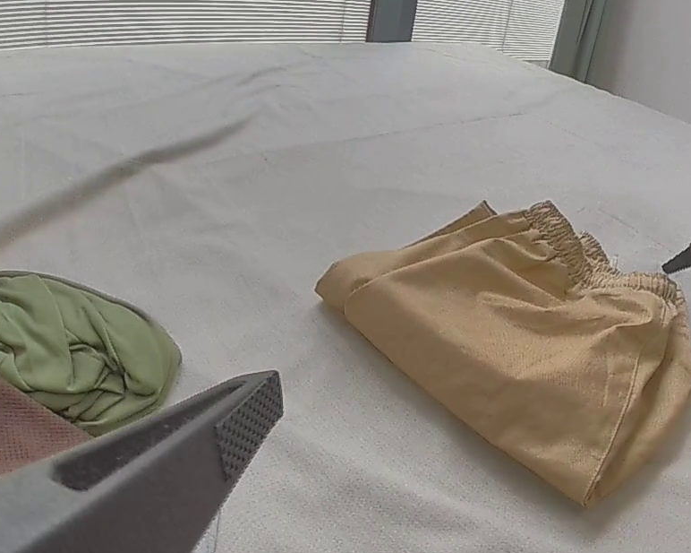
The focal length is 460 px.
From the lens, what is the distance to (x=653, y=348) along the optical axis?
0.991ft

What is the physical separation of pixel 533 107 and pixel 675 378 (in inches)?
30.65

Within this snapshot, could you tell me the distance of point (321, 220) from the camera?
0.48 m

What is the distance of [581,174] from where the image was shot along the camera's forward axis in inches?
24.52

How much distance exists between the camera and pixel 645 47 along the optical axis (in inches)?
63.33

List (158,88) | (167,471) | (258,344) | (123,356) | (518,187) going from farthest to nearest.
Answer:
1. (158,88)
2. (518,187)
3. (258,344)
4. (123,356)
5. (167,471)

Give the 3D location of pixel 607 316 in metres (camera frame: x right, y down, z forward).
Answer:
(0.192, 0.039, 0.318)

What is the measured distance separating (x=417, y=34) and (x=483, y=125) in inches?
36.99

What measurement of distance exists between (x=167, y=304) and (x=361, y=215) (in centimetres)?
21.4

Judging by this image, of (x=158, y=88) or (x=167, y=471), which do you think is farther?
(x=158, y=88)

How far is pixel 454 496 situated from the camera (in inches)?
10.39

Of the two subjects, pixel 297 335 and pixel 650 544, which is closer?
pixel 650 544

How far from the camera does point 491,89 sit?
985 mm

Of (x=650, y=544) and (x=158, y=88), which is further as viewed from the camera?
(x=158, y=88)

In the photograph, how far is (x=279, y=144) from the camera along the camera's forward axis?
617mm

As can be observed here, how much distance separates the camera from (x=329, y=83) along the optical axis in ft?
2.89

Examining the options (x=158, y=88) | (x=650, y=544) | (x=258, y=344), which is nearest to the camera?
(x=650, y=544)

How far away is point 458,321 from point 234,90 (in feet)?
2.12

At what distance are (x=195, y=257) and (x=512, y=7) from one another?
6.019 ft

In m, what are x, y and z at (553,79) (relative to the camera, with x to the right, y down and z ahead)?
(0.618, -0.586, 1.214)

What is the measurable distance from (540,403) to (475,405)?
39mm

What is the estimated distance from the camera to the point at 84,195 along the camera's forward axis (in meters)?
0.47

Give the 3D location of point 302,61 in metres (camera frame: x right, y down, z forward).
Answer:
(-0.116, -0.480, 1.008)
